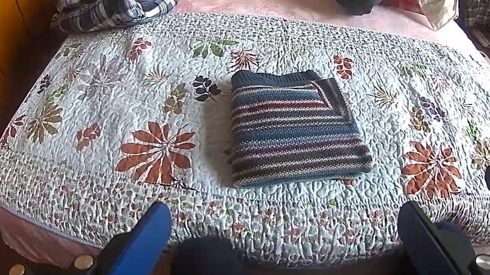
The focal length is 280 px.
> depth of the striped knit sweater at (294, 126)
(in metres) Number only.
0.523
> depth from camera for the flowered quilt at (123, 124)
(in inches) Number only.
21.4
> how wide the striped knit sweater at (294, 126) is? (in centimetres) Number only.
24.5
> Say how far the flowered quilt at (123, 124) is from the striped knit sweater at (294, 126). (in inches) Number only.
14.8
